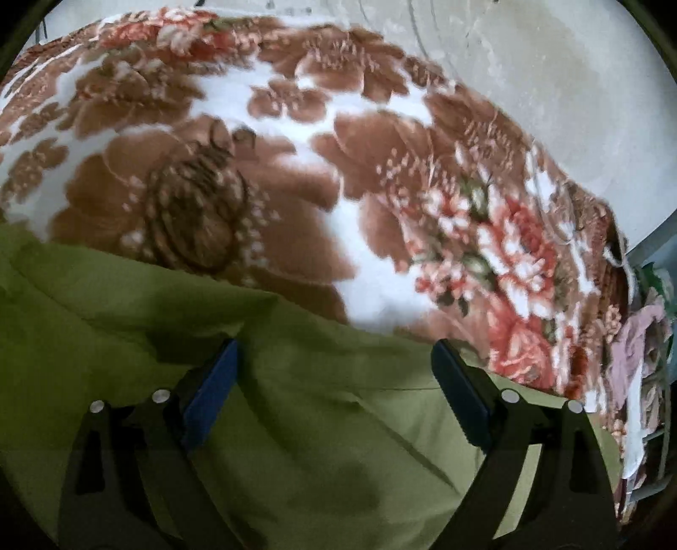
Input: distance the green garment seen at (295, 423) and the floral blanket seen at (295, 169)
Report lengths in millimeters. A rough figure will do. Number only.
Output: 163
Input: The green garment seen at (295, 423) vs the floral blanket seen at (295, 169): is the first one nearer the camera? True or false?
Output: True.
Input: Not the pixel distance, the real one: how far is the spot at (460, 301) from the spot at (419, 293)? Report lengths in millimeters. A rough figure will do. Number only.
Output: 42
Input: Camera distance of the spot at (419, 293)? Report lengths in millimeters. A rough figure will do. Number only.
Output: 170
